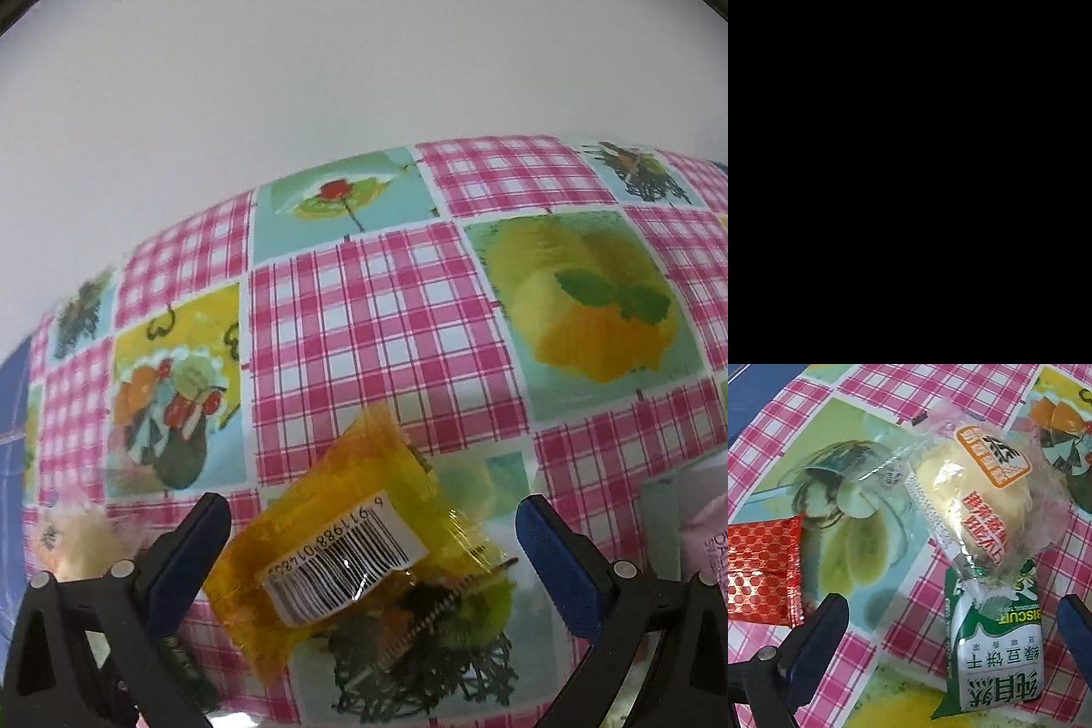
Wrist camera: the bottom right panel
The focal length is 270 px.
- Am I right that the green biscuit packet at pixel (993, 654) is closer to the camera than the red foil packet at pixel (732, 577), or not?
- yes
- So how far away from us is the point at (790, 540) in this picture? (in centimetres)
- Relative to the camera, the point at (790, 540) sits at a depth of 13.8 centimetres.
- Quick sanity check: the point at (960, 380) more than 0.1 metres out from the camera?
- yes
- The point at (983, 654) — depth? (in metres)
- Along the camera's viewing axis, the point at (983, 654) is 0.105 metres out.
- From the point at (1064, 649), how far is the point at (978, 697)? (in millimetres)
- The segment joining the point at (1064, 649) and the point at (978, 697) has a length of 64 millimetres.
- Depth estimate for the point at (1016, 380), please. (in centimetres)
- In this image, the depth of the point at (1016, 380) is roughly 16.9 centimetres.
